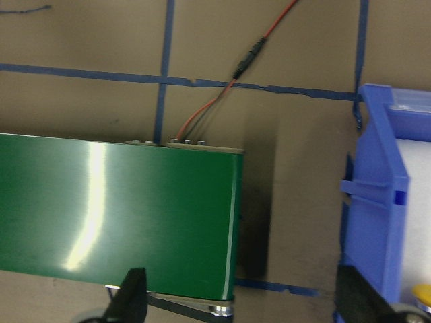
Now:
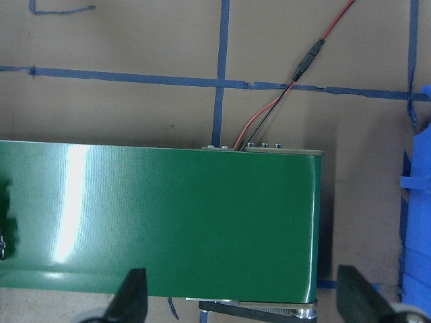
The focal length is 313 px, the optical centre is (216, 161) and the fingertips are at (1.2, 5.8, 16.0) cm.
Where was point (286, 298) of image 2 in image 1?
[204, 294]
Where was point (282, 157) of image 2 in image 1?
[202, 154]
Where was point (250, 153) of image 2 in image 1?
[171, 148]
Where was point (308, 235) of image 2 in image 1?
[227, 234]
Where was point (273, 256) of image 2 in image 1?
[192, 252]
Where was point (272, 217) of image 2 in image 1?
[191, 213]
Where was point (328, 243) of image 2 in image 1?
[264, 243]
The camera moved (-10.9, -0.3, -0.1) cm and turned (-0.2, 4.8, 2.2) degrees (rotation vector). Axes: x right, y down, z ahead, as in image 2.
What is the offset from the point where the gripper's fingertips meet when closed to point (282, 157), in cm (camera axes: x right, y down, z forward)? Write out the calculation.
In image 1: (202, 154)
Lens distortion: small
Without the rotation = (202, 154) rotated by (0.2, -4.8, -2.2) degrees = (175, 154)
Shift in x = 175 - 282 = -107 px
Pixels from centre = 175 - 216 = -41 px
Depth = (focal length * move right - pixels from centre * move ahead) / shift = (313 * (-10.9) - (-41) * (-0.1)) / (-107) = (-3411.7 - 4.1) / (-107) = -3415.8 / (-107) = 31.9 cm
Right of the camera = (x - centre x) * depth / focal length = (282 - 216) * 31.9 / 313 = 6.7 cm
Down from the camera = (y - centre y) * depth / focal length = (157 - 161) * 31.9 / 313 = -0.4 cm
Offset = (right, down, depth) - fingertips = (6.7, -0.4, 31.9) - (1.2, 5.8, 16.0) = (5.5, -6.2, 15.9) cm
Between the fingers? no
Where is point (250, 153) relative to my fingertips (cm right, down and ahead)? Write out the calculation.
In image 1: (171, 148)
Lens distortion: small
Without the rotation = (171, 148) rotated by (0.2, -4.8, -2.2) degrees = (143, 149)
Shift in x = 143 - 250 = -107 px
Pixels from centre = 143 - 216 = -73 px
Depth = (focal length * move right - pixels from centre * move ahead) / shift = (313 * (-10.9) - (-73) * (-0.1)) / (-107) = (-3411.7 - 7.3) / (-107) = -3419 / (-107) = 32.0 cm
Right of the camera = (x - centre x) * depth / focal length = (250 - 216) * 32.0 / 313 = 3.5 cm
Down from the camera = (y - centre y) * depth / focal length = (153 - 161) * 32.0 / 313 = -0.8 cm
Offset = (right, down, depth) - fingertips = (3.5, -0.8, 32.0) - (1.2, 5.8, 16.0) = (2.3, -6.6, 16.0) cm
Between the fingers? no
